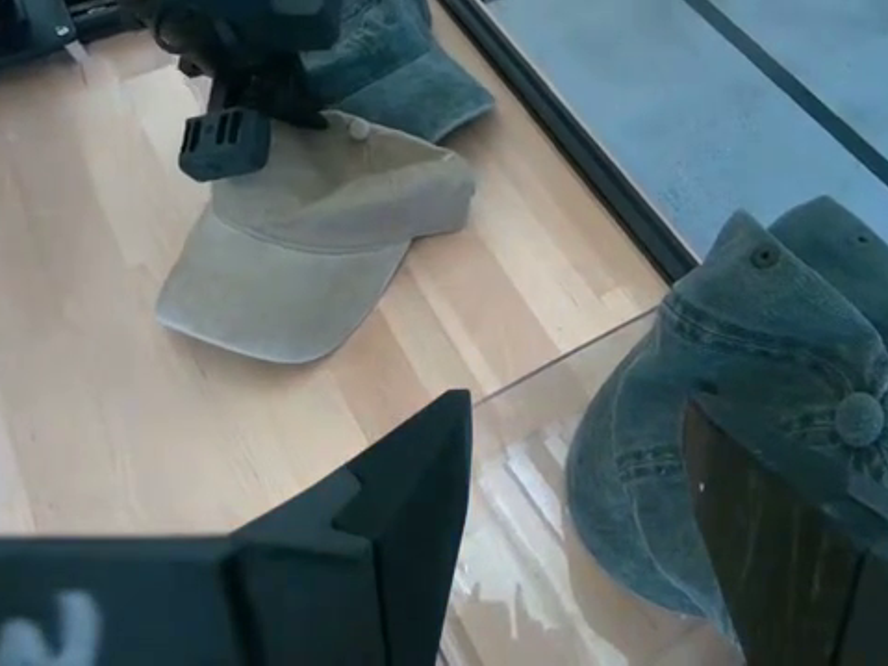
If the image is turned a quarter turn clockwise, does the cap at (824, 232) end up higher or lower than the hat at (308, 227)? lower
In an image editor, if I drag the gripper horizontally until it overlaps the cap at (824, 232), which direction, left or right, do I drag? right
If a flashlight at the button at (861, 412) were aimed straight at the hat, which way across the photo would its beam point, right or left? left
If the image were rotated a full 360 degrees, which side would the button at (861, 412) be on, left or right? right
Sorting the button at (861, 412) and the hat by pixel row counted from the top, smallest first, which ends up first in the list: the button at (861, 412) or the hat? the hat
